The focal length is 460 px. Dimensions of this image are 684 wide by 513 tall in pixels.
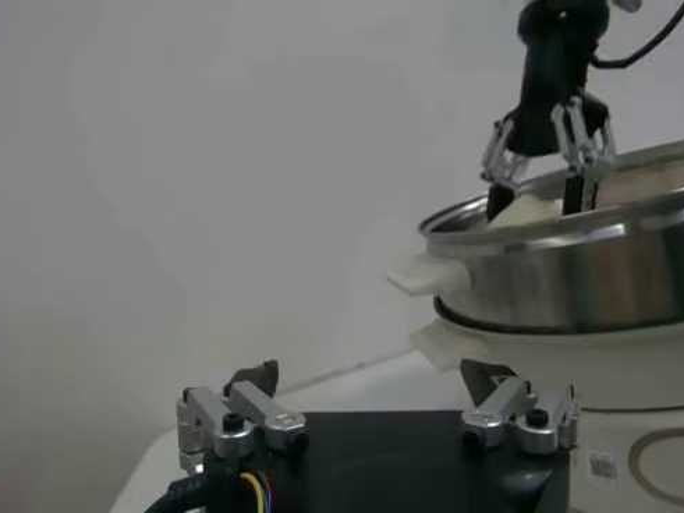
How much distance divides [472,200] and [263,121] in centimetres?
32.4

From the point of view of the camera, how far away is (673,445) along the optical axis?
0.263 metres

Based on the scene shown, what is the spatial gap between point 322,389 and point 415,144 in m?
0.390

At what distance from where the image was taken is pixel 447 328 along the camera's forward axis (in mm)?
351

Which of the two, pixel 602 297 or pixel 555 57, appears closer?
pixel 602 297

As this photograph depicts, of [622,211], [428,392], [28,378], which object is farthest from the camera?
[28,378]

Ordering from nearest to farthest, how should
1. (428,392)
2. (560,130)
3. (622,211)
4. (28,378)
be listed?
(622,211), (560,130), (428,392), (28,378)

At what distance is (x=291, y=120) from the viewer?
0.659m

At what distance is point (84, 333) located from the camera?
2.131 feet

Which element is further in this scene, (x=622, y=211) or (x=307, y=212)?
(x=307, y=212)

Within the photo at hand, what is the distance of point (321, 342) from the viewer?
27.89 inches

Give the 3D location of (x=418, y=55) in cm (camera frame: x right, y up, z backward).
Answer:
(11.2, 29.4, -67.4)

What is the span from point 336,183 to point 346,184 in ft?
0.048

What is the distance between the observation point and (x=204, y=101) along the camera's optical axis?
2.087 feet

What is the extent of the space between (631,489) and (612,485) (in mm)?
10

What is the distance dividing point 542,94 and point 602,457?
27.7 centimetres

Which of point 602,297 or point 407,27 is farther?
point 407,27

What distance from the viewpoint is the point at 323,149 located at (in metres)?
0.671

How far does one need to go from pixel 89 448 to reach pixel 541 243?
69.8 cm

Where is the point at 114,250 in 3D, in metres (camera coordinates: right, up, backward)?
(-0.318, 0.009, -0.642)

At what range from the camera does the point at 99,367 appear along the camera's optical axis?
2.164ft

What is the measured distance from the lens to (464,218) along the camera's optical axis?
47.7 centimetres

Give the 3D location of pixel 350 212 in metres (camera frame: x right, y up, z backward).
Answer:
(0.013, 0.065, -0.689)
